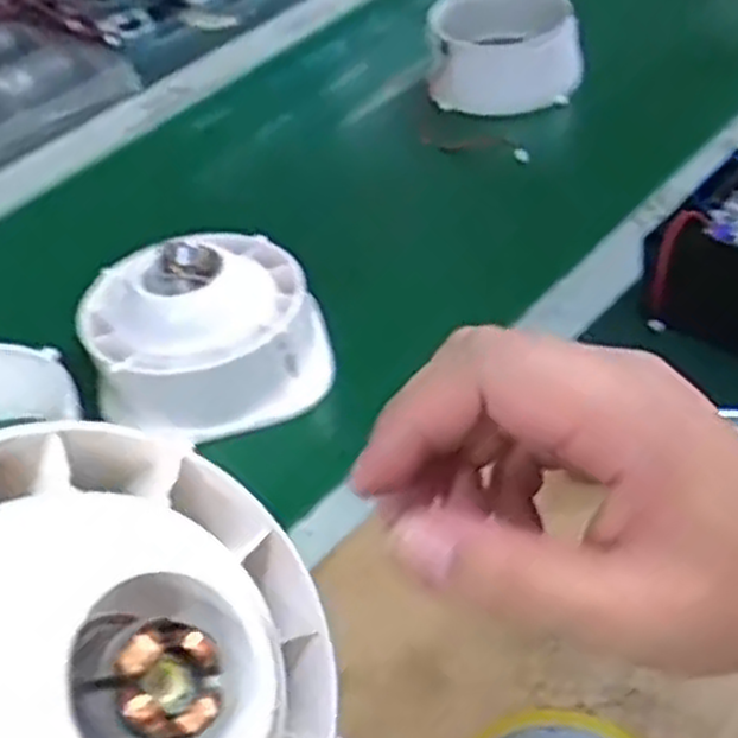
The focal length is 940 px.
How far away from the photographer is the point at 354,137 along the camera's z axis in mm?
1249

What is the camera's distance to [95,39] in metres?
0.915

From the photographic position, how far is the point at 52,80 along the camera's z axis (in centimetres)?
89.4

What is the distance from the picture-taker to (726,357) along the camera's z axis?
0.554m

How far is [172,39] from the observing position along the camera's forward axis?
961 mm

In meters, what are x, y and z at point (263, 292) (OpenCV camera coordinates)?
(-0.060, -0.043, 0.598)

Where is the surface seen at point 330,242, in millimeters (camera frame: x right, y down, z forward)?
(-45, -163, 1335)

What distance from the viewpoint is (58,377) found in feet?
1.839

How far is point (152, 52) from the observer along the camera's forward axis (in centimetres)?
95.3

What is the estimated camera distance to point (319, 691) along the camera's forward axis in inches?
10.31

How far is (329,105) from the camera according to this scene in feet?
4.025

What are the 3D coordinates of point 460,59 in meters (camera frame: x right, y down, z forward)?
(0.079, -0.241, 0.799)
